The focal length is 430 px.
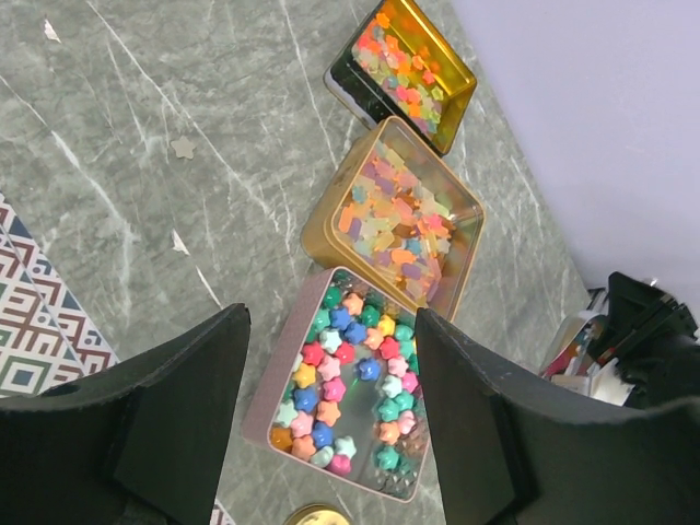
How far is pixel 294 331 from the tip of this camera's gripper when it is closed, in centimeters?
24.2

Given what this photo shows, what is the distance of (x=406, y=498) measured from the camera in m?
0.399

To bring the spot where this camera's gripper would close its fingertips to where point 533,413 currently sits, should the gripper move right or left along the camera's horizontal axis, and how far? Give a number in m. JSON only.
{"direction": "right", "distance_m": 0.031}

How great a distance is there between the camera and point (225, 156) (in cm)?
41.1

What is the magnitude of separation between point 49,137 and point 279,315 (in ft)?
0.775

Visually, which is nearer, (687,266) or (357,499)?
(357,499)

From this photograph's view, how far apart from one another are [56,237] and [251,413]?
0.207 m

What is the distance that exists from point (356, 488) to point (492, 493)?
0.394m

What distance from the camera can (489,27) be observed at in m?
0.724

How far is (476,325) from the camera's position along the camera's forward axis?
577mm

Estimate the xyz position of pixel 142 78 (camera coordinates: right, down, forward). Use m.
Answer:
(-0.184, -0.167, 0.379)

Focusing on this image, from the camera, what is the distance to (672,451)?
3.8 centimetres

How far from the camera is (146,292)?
1.135 ft

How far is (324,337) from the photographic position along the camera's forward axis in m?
0.416

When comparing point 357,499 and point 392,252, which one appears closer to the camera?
point 357,499

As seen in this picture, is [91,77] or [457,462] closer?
[457,462]

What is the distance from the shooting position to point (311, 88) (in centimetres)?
49.1

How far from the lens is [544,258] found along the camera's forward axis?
28.12 inches

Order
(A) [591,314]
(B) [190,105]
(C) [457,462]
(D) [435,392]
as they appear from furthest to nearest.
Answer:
(A) [591,314] → (B) [190,105] → (D) [435,392] → (C) [457,462]

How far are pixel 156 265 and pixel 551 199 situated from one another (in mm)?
700

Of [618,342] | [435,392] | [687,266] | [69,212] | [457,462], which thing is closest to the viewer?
[457,462]

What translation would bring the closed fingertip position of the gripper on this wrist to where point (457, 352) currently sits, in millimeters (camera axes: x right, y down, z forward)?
(31, 3, -49)

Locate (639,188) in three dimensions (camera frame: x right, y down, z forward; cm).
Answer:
(47.8, -12.6, 69.6)

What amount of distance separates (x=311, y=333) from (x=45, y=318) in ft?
0.696

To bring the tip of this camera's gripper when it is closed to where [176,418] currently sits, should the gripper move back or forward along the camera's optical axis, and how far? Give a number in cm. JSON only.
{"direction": "back", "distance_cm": 6.1}

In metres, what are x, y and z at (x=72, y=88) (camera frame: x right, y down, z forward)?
(-0.224, -0.144, 0.344)

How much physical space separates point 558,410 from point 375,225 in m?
0.427
